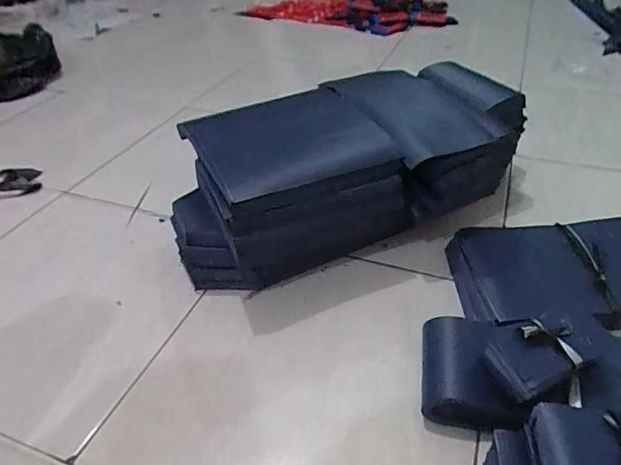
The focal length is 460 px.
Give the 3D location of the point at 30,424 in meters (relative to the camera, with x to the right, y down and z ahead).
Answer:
(-0.315, 0.217, 0.533)

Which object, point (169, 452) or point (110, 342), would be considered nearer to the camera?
point (169, 452)

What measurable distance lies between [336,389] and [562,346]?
0.827 ft

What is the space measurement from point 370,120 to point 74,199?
56.9 centimetres

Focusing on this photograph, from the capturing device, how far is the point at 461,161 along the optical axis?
23.53 inches

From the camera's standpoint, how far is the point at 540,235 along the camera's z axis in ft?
2.095

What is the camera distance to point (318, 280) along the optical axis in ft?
2.210

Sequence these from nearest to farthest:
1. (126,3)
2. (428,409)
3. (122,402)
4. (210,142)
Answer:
(428,409) < (122,402) < (210,142) < (126,3)

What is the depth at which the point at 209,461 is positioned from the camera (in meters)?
0.488

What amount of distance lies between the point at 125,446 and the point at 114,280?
269 millimetres

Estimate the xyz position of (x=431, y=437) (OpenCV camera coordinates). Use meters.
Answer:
(0.132, 0.222, 0.490)

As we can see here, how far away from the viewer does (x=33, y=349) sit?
0.606 metres

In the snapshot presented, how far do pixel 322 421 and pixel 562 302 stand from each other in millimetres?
316

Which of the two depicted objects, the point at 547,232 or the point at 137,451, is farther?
the point at 547,232

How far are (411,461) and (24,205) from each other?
2.596 ft

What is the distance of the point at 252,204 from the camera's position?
0.540 metres

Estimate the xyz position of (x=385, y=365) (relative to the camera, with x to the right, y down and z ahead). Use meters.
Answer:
(0.092, 0.164, 0.558)

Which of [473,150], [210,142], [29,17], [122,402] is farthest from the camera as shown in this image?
[29,17]

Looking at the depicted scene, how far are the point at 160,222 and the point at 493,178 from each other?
558mm

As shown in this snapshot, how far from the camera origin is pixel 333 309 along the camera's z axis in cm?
63.3

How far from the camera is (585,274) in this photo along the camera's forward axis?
569 millimetres

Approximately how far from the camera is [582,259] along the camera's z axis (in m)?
0.598

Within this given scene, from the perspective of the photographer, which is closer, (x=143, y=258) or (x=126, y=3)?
(x=143, y=258)
